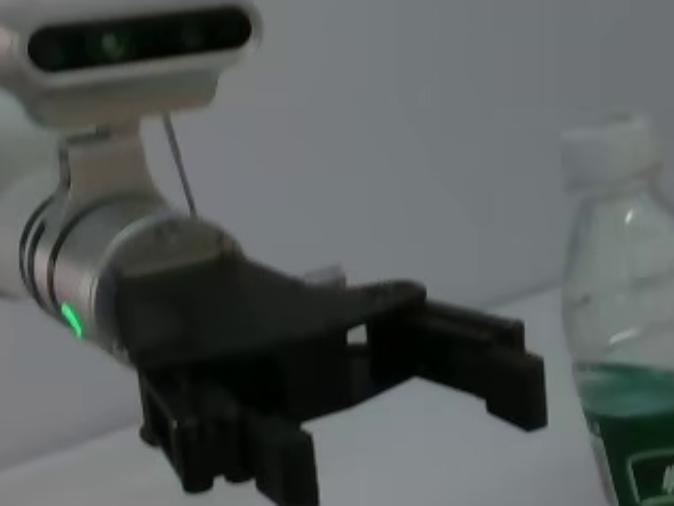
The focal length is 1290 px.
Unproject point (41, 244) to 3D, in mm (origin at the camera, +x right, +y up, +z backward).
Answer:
(-95, 3, -421)

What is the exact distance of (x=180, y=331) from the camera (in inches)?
13.82

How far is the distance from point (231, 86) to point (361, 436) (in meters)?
0.272

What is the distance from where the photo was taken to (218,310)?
0.361 meters

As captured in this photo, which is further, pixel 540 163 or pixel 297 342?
pixel 540 163

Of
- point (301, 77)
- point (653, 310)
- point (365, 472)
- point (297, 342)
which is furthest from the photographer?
point (301, 77)

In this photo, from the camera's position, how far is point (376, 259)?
0.900 meters

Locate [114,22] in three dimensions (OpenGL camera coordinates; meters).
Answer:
(-0.063, 0.065, -0.365)

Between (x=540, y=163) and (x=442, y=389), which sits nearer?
(x=442, y=389)

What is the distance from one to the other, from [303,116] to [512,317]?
0.196 meters

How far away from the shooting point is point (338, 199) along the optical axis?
2.908ft

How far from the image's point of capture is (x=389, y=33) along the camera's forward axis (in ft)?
2.867

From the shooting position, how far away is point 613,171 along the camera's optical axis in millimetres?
418

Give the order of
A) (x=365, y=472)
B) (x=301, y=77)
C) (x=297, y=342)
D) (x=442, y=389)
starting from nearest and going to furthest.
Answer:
(x=297, y=342)
(x=365, y=472)
(x=442, y=389)
(x=301, y=77)

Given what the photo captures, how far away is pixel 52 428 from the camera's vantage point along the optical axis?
86.1cm

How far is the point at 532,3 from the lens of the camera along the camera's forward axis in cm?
89.2

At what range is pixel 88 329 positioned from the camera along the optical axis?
0.396 m

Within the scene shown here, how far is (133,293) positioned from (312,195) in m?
0.507

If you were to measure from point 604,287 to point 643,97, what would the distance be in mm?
529

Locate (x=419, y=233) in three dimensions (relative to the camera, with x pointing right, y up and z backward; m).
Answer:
(0.058, 0.013, -0.903)

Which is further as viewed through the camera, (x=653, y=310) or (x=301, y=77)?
(x=301, y=77)

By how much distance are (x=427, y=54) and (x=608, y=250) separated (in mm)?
480

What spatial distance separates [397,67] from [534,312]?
0.627 feet
